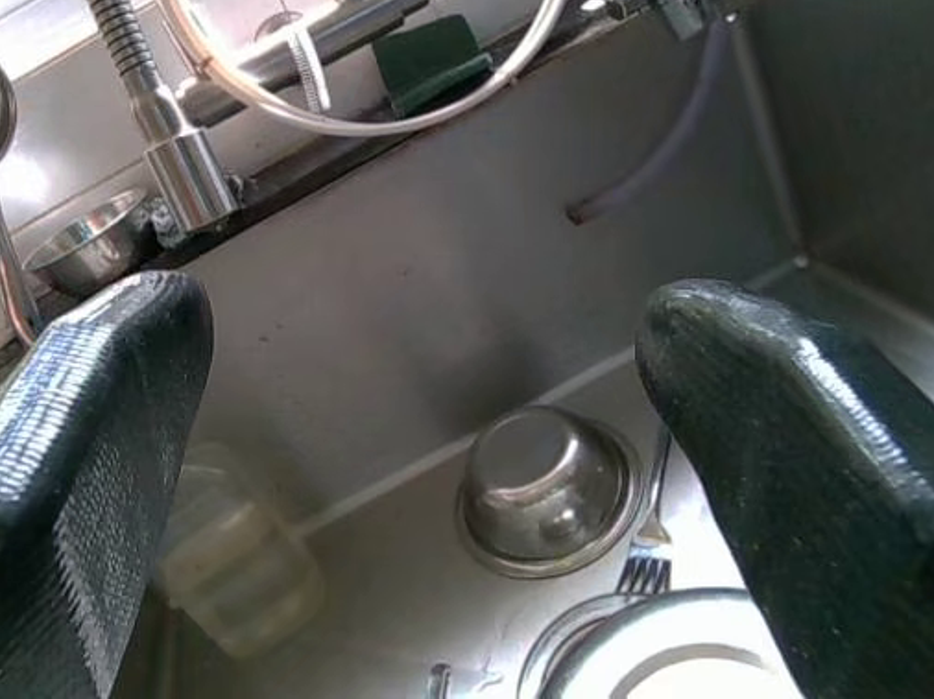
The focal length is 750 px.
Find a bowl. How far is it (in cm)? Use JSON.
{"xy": [107, 242], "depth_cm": 43.9}
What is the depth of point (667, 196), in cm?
48.3
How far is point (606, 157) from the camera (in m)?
0.47
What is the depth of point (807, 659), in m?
0.07
